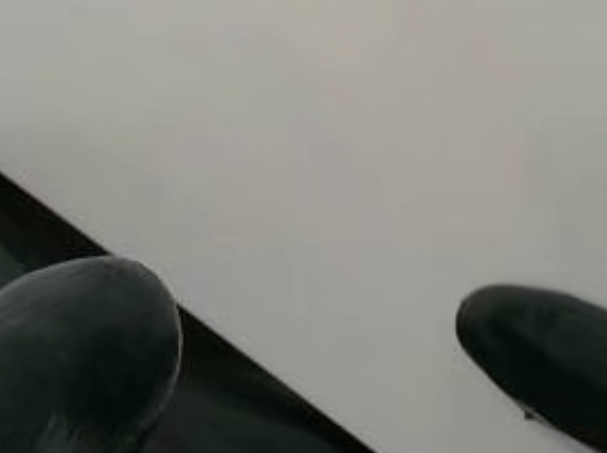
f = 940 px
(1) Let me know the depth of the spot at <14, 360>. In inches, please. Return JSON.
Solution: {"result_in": 2.9}
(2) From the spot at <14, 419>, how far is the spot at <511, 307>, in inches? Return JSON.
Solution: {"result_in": 6.0}
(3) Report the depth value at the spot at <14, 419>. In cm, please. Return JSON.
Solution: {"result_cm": 7.0}
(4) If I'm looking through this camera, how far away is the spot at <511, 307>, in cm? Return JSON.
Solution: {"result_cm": 20.7}
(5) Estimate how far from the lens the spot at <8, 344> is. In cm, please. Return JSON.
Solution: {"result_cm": 7.6}
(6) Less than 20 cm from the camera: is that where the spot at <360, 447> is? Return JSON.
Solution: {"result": false}
